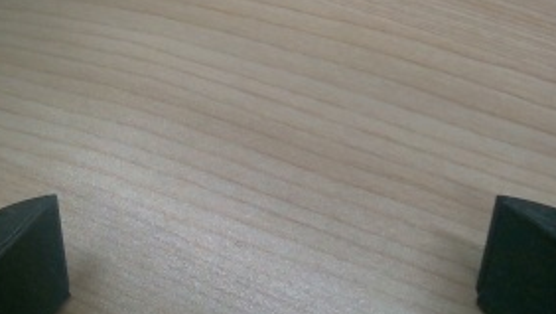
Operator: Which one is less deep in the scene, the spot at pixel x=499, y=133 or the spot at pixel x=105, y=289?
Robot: The spot at pixel x=105, y=289
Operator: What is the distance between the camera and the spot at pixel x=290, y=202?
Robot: 10.7 centimetres
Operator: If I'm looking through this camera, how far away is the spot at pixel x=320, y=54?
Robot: 13.2 centimetres
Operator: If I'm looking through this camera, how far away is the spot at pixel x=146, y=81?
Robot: 12.2 centimetres
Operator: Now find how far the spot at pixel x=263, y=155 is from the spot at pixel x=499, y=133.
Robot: 6.5 centimetres
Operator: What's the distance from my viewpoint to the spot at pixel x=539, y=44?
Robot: 14.1 centimetres
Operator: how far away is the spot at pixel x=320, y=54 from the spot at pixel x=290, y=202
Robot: 5.0 centimetres
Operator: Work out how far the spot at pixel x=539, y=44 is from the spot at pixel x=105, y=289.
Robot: 14.3 centimetres
